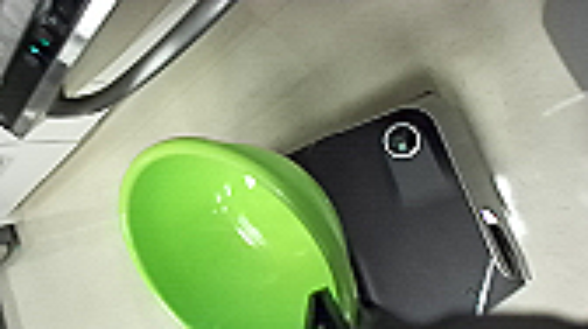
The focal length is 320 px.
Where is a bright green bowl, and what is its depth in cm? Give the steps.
Position in the image: (211, 239)
Endpoints: (124, 232), (341, 232)
Apparent size = 341 - 124 = 217 px
Real size ≈ 11.2 cm
Depth = focal length · real size / apparent size = 320 · 11.2 / 217 = 16.5 cm
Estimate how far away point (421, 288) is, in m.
0.478
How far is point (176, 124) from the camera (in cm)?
119.4
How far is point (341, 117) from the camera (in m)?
0.841
